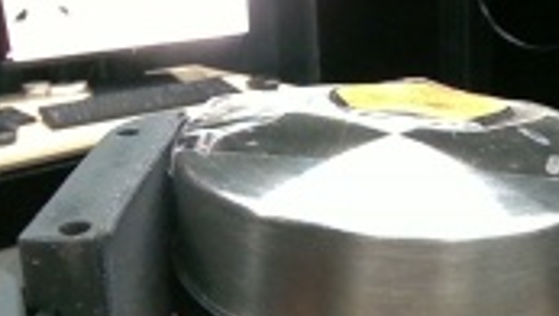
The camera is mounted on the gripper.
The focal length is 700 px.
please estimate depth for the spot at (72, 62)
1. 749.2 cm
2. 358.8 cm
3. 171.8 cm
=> 3
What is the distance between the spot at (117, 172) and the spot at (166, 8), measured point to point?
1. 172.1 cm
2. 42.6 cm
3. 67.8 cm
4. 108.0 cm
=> 1
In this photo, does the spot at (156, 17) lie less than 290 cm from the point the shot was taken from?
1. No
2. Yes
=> 2
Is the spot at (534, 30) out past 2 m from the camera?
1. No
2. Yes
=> 1
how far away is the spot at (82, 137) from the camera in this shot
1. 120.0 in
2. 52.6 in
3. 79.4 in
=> 2
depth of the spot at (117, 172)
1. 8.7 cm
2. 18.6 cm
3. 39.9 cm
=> 1
